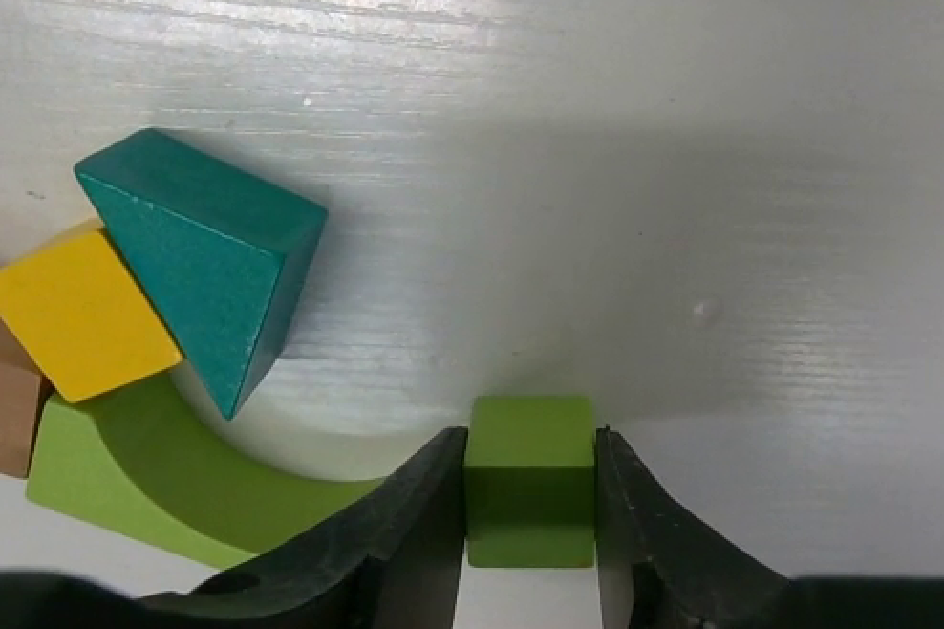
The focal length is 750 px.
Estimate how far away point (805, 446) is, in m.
0.161
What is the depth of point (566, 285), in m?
0.144
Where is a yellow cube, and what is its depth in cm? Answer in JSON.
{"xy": [81, 310], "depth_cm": 12.0}
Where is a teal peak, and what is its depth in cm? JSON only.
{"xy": [207, 257], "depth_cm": 11.6}
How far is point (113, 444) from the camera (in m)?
0.135
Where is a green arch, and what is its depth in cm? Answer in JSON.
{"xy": [171, 475], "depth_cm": 14.4}
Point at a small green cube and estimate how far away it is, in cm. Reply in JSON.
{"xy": [530, 465], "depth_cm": 13.4}
